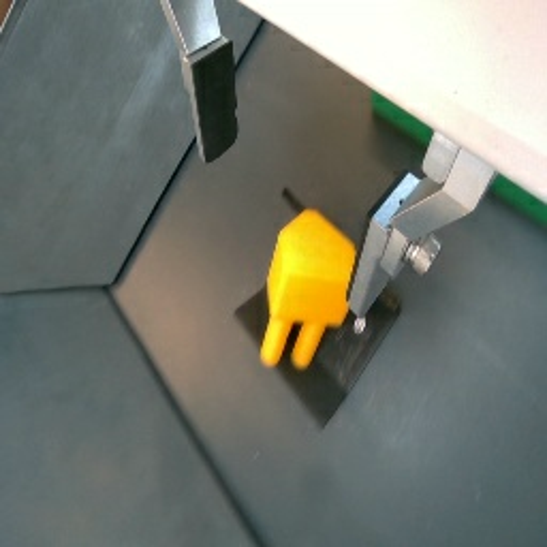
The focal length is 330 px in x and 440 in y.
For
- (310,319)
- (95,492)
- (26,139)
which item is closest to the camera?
(310,319)

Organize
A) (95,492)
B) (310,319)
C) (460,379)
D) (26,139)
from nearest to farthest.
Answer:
(310,319) < (460,379) < (95,492) < (26,139)

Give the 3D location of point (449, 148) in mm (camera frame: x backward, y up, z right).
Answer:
(-94, 27, 52)

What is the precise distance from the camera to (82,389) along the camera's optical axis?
14.91 inches

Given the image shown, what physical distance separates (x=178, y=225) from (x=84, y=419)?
0.646ft

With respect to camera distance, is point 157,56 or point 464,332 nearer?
point 464,332

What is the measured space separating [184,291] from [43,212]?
190 mm

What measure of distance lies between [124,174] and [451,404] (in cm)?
40.3

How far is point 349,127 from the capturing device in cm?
35.3

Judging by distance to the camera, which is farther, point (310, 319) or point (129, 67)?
point (129, 67)

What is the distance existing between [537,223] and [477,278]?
5.8 centimetres

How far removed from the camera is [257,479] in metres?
0.347

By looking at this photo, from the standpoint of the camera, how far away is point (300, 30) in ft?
0.311

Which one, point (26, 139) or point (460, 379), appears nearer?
point (460, 379)

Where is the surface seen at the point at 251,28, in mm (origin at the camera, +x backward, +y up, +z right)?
(-401, 222, -20)

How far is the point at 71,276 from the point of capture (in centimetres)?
43.2

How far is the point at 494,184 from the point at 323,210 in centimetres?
15.3

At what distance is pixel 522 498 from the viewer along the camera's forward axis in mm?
264

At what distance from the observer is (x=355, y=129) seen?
1.146ft

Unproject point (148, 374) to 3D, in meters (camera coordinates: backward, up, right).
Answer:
(-0.401, -0.092, -0.143)

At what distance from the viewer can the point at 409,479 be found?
29.5 centimetres

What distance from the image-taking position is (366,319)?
31.8 centimetres

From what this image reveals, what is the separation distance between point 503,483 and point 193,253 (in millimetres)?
348
